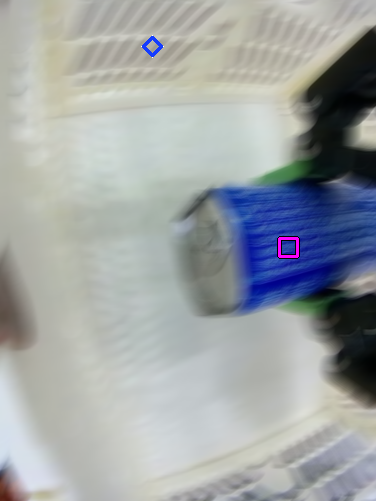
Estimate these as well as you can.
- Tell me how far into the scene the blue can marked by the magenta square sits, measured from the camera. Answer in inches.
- 4.2 inches
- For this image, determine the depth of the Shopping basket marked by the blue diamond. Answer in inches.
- 6.7 inches
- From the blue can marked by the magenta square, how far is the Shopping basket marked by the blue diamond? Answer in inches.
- 6.4 inches
